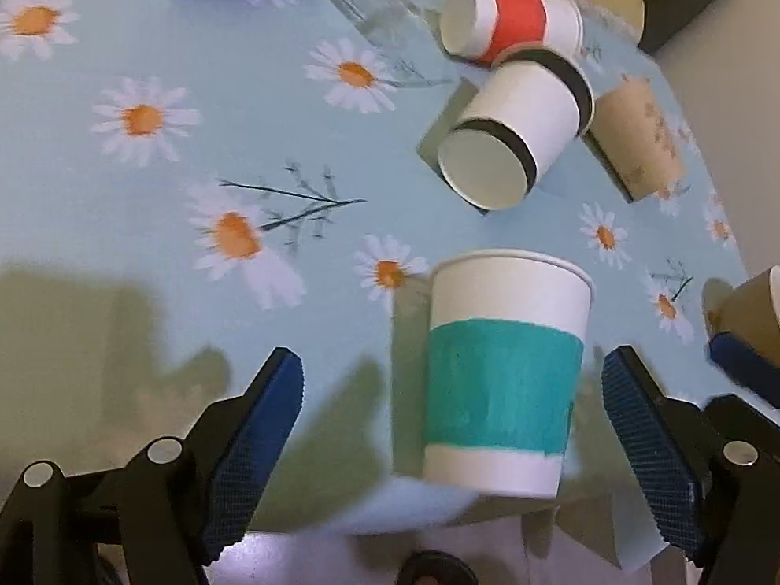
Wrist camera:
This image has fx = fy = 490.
[request] If someone viewed this photo upside down, would the teal-banded cup at (508, 312) look lower than the brown cup at (630, 130) to them?
[reply] no
[request] If the brown cup at (630, 130) slid into the teal-banded cup at (508, 312), which way would the teal-banded cup at (508, 312) get knocked from the camera's view, left or right?
[reply] left
[request] For a narrow frame that holds only half the photo, left or right, which half should go in so the brown cup at (630, 130) is included?
[reply] right
[request] To focus on the brown cup at (630, 130) instead of the teal-banded cup at (508, 312), should a photographer set the lens nearer or farther?
[reply] farther
